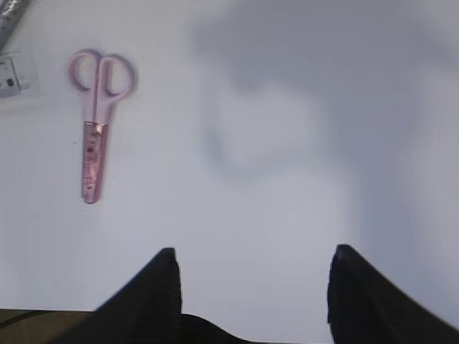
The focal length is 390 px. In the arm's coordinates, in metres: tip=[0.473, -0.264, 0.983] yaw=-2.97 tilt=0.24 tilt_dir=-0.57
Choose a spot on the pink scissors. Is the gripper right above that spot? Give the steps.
Pink scissors: pixel (98, 118)
Where the gripper would land: (290, 146)
Error right in the image: about -0.152 m
Error up in the image: about 0.018 m
Image right, in the arm's axes = (cos(yaw), sin(yaw)) = (cos(-2.97), sin(-2.97)) = (-0.985, -0.171)
Image up, in the arm's axes = (-sin(yaw), cos(yaw)) = (0.171, -0.985)
Move = error right * image right + error up * image up = -0.152 * (-0.985, -0.171) + 0.018 * (0.171, -0.985) = (0.153, 0.008) m
Goal = tip + move = (0.473, -0.264) + (0.153, 0.008) = (0.626, -0.256) m
Length of the move = sqrt(0.153^2 + 0.008^2) = 0.153 m
Lined up (within 0.02 m)? 0.153 >= 0.02, so no
